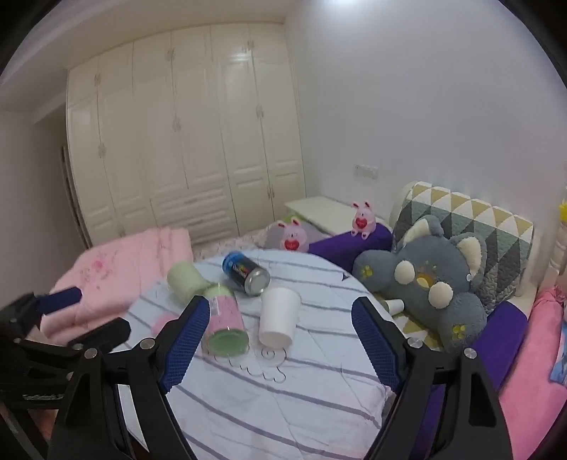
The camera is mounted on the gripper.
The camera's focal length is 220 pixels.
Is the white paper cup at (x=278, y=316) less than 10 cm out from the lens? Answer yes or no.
no
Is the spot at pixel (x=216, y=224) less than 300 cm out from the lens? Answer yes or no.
yes
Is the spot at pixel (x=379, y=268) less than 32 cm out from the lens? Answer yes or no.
no
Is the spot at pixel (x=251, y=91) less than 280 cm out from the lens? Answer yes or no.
yes
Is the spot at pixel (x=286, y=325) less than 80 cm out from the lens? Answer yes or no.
yes
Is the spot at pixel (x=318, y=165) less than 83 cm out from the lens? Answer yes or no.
no
